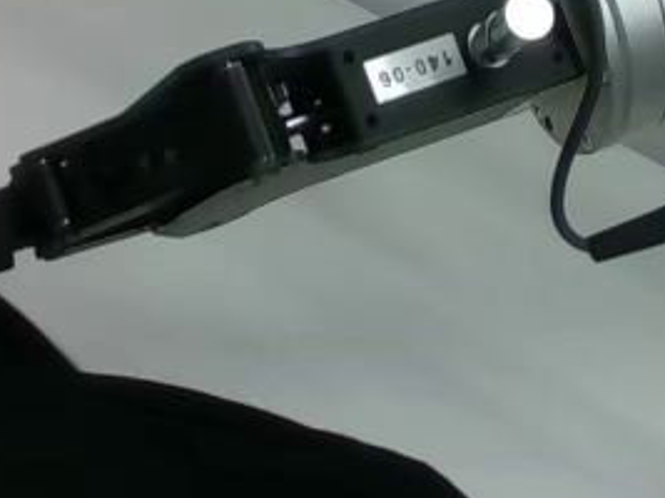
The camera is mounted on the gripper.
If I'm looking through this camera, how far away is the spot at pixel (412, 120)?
32.3 cm.
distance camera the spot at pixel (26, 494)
34.0 cm.
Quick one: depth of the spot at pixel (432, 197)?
63.3 cm.
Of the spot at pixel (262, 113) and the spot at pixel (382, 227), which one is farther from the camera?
The spot at pixel (382, 227).
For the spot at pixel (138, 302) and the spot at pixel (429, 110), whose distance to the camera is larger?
The spot at pixel (138, 302).
